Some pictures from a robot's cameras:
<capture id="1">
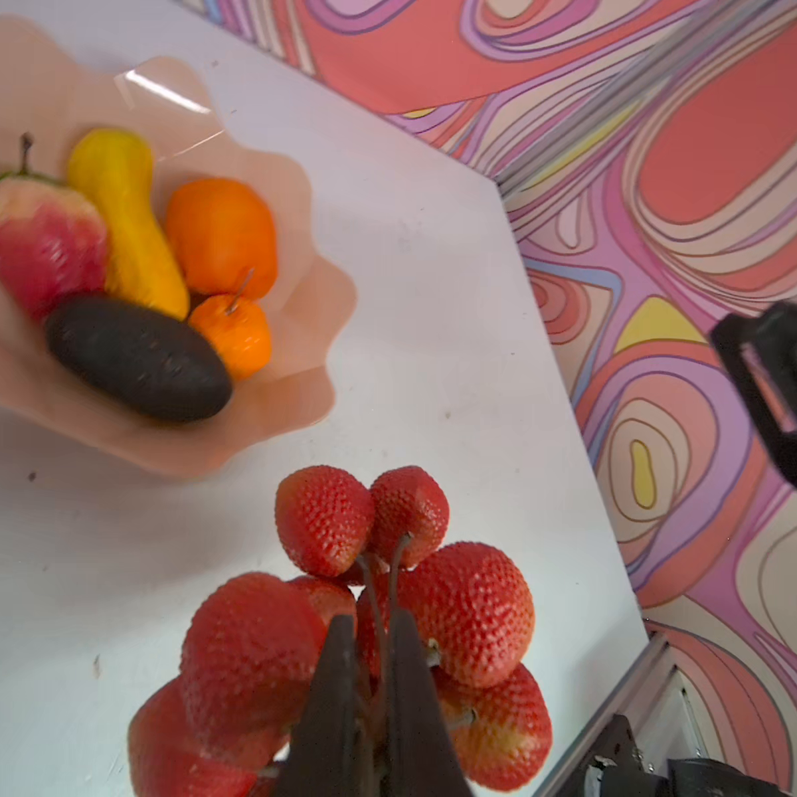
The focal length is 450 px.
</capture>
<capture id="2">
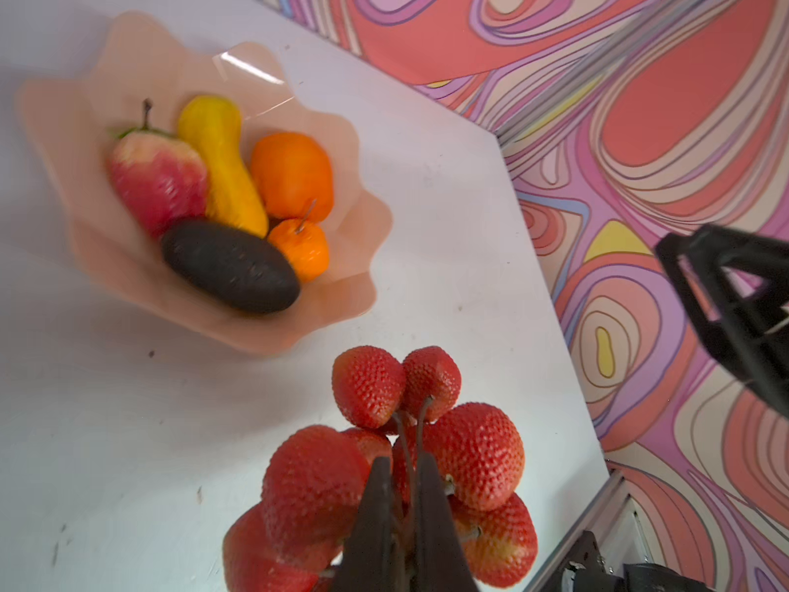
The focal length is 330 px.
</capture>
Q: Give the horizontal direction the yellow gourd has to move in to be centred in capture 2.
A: Right
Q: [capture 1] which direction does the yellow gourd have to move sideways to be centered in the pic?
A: Right
